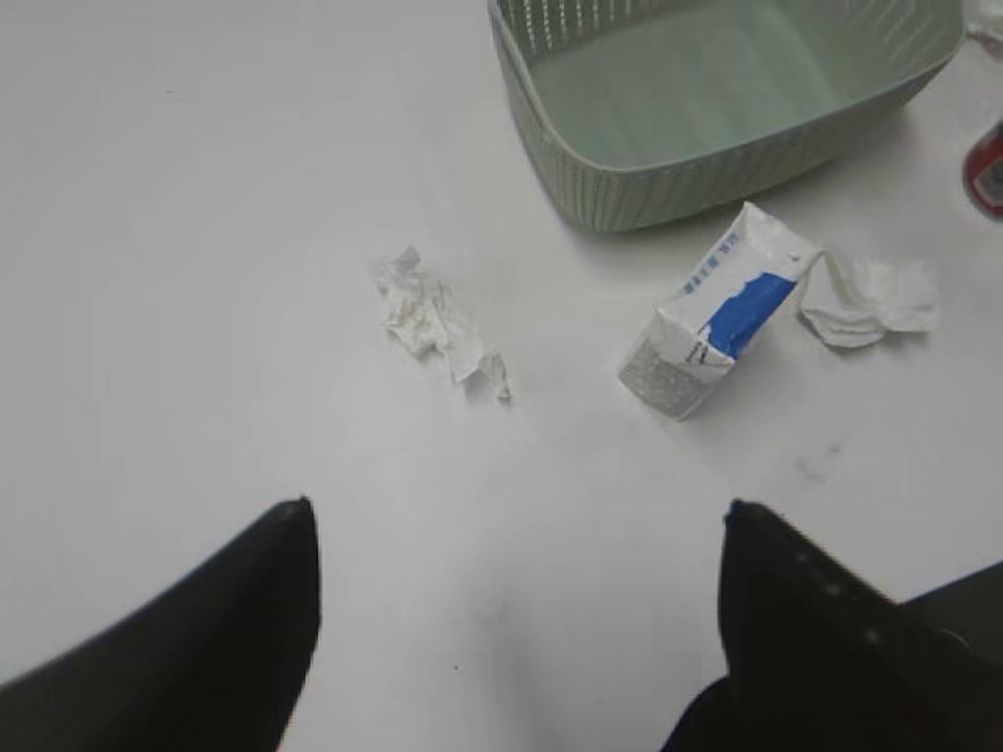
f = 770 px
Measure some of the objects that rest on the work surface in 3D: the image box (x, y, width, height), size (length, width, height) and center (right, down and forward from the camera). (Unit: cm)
- crumpled white tissue: [373, 248, 138, 153]; [9.1, 3.7, 4.2]; [-3.2, -2.1, 39.3] cm

